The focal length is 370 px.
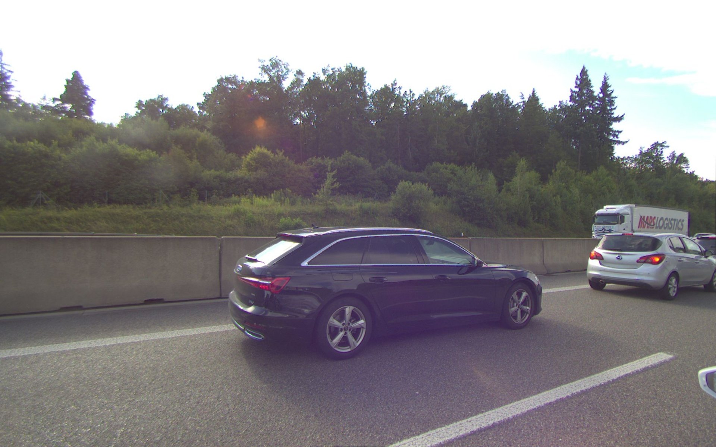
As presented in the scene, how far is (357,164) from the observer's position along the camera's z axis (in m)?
44.5

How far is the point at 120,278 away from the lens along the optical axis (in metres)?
6.55

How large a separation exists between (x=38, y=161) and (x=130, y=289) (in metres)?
29.9

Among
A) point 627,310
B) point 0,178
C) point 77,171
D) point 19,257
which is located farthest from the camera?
point 77,171

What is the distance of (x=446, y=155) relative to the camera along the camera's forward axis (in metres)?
70.8

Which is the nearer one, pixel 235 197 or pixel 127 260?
pixel 127 260

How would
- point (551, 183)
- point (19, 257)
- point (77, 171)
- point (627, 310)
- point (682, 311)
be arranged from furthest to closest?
point (551, 183) → point (77, 171) → point (682, 311) → point (627, 310) → point (19, 257)

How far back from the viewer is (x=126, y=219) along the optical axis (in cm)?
2505

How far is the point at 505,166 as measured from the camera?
74.6 m

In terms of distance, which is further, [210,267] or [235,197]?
[235,197]

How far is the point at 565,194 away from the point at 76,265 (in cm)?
5762

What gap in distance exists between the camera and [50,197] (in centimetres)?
2725

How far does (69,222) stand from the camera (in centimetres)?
2299

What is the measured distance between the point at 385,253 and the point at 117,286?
500 cm

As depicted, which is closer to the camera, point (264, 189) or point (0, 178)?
point (0, 178)

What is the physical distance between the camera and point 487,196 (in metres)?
45.2

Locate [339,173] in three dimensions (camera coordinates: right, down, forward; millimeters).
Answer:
(-2593, -6176, 44367)

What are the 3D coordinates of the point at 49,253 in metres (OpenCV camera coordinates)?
(-5.10, 0.44, 6.02)

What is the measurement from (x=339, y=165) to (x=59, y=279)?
38.7 meters

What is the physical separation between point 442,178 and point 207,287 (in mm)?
44567

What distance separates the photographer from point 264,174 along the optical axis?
39.1 meters

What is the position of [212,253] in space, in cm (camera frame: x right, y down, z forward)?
(-294, 52, 730)

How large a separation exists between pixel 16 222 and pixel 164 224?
7.70 m
